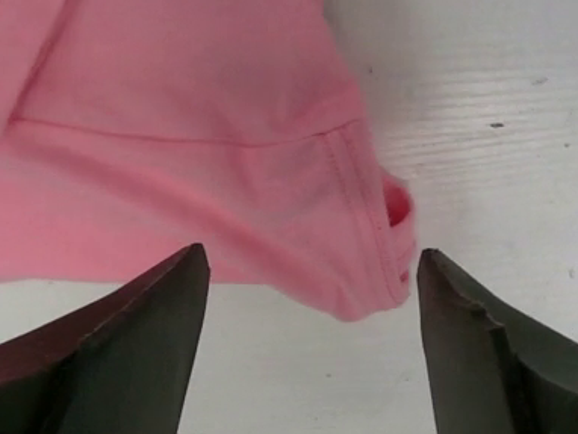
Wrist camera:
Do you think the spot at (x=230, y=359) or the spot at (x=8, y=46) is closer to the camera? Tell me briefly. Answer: The spot at (x=8, y=46) is in front.
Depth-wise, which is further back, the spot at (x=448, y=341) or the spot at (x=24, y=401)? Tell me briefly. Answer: the spot at (x=448, y=341)
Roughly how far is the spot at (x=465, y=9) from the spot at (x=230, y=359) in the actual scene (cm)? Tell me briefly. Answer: The distance is about 17.8 cm.
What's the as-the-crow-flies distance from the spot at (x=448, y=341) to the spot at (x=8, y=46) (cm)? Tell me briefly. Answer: It comes to 18.7 cm.
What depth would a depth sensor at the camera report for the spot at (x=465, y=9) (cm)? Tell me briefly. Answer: Around 19.8 cm.
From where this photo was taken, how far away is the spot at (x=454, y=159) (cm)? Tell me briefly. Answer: The camera is 22.2 cm from the spot at (x=454, y=159).
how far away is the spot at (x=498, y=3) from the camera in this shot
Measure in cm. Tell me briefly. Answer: Around 19.6 cm.
